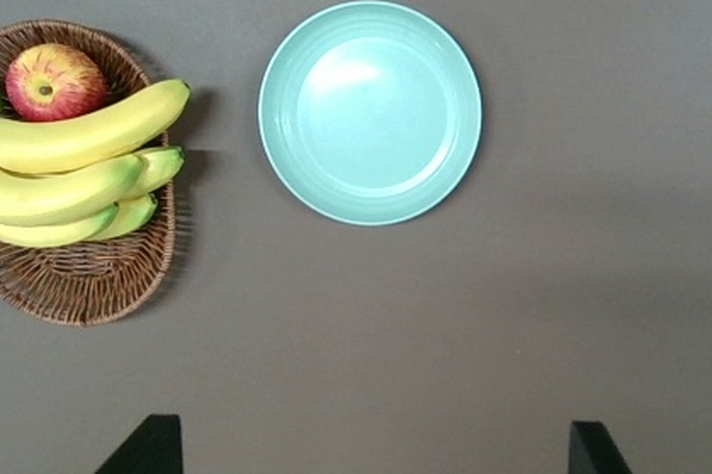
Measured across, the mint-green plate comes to 19.8 cm.
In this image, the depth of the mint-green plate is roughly 60.2 cm.
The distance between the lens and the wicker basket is 63.2 cm.
